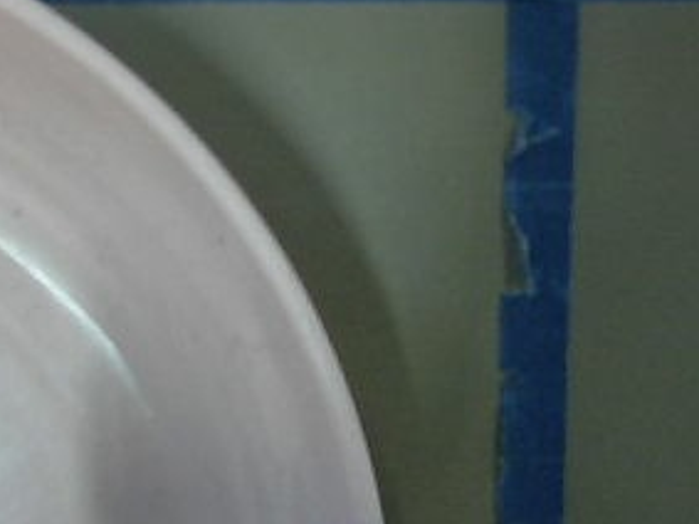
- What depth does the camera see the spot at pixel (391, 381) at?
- 17.1 centimetres
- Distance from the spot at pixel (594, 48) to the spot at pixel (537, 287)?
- 3.6 centimetres
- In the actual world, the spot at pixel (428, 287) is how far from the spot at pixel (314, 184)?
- 2.3 centimetres
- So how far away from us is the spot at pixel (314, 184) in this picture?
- 16.6 centimetres
